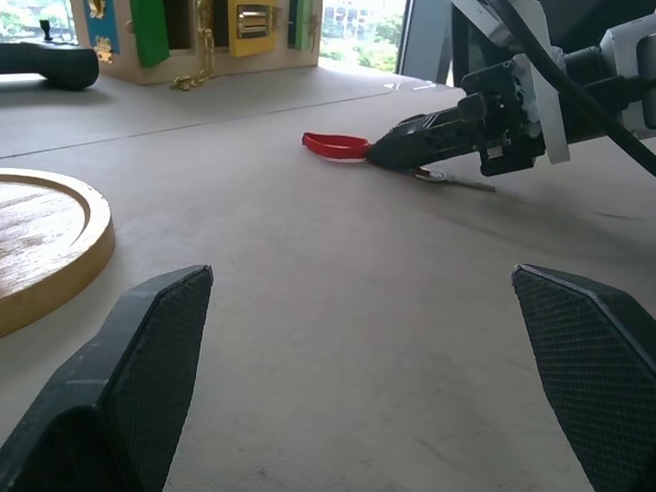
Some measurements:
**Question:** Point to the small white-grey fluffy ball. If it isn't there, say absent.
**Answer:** absent

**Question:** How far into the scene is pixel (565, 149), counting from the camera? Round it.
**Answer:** Approx. 0.21 m

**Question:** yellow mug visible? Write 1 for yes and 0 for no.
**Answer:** 0

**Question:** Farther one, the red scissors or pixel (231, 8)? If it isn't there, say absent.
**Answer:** Pixel (231, 8)

